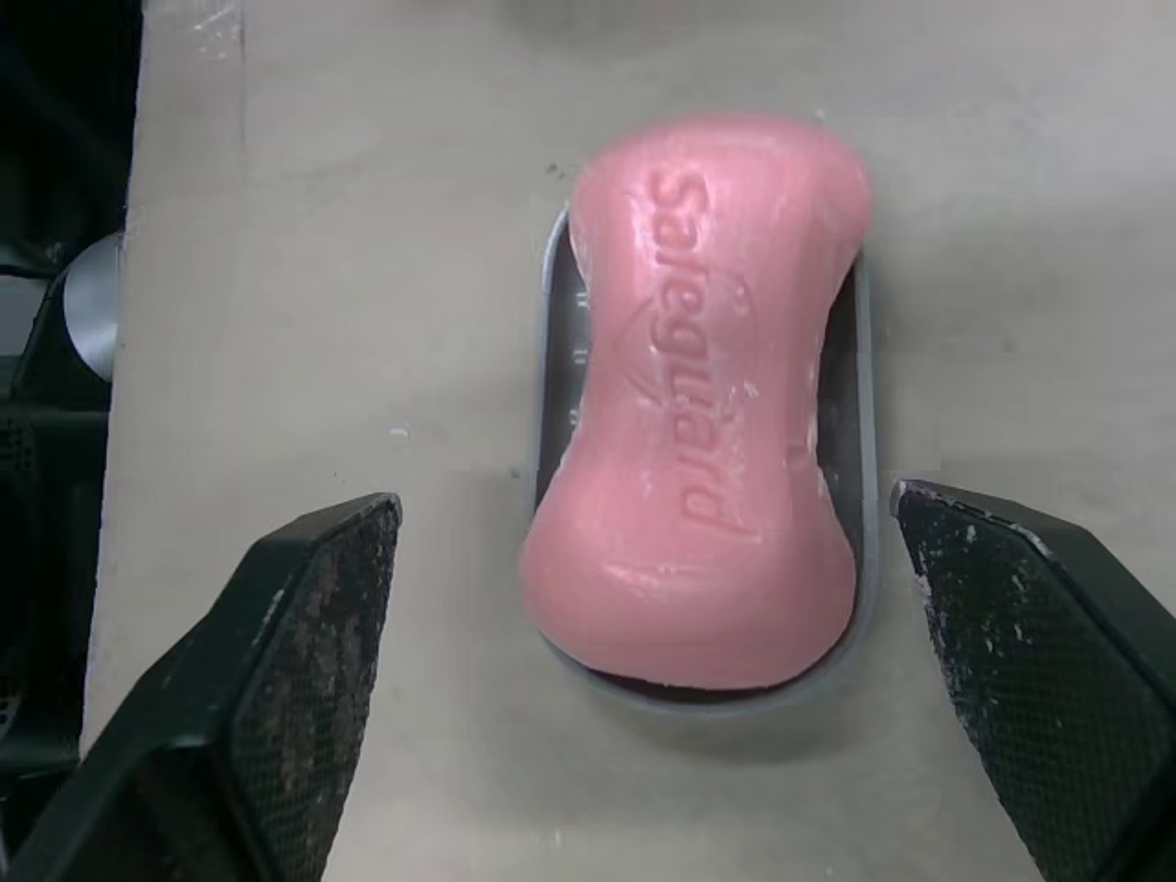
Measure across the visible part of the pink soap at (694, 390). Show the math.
Actual span: about 7.8 cm
Edge pixels: (685, 685), (704, 121)
Apparent span = sqrt((704 - 685)^2 + (685 - 121)^2) = 564 px
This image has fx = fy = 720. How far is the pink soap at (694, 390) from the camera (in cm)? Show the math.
Distance from the camera = focal length * actual span / apparent span = 720 * 7.8 / 564 = 10.0 cm
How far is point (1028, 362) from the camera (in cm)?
11.4
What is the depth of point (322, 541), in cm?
7.5
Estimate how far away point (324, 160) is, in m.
0.15
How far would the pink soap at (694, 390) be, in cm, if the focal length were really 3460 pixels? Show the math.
Distance from the camera = focal length * actual span / apparent span = 3460 * 7.8 / 564 = 47.9 cm
